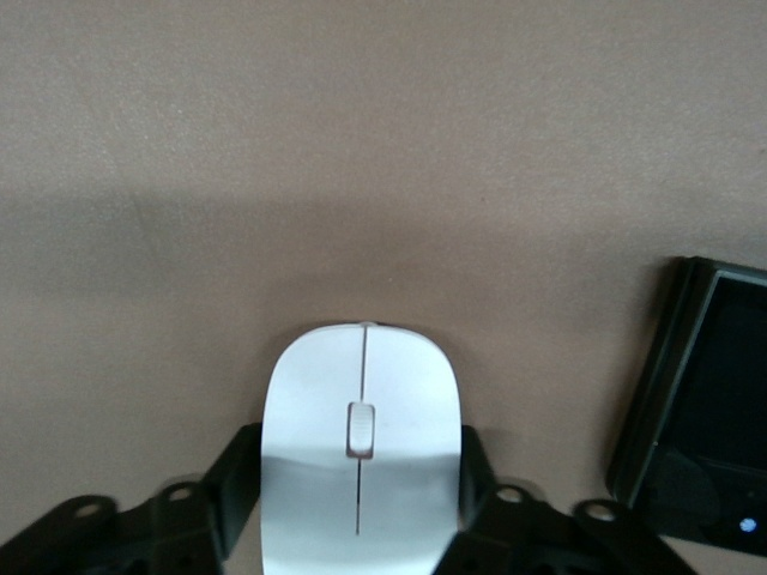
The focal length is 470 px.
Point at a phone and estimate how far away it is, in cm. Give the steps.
Location: (705, 431)
Edge pixels: (687, 260), (687, 539)
Size in the image = 539 − 260 = 279 px
Actual size ≈ 8.3 cm
Distance from the camera = focal length × actual size / size in the image = 470 × 8.3 / 279 = 14.0 cm
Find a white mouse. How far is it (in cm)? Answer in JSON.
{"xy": [361, 407], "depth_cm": 12.9}
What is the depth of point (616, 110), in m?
0.125
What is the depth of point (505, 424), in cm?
14.4
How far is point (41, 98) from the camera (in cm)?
13.0
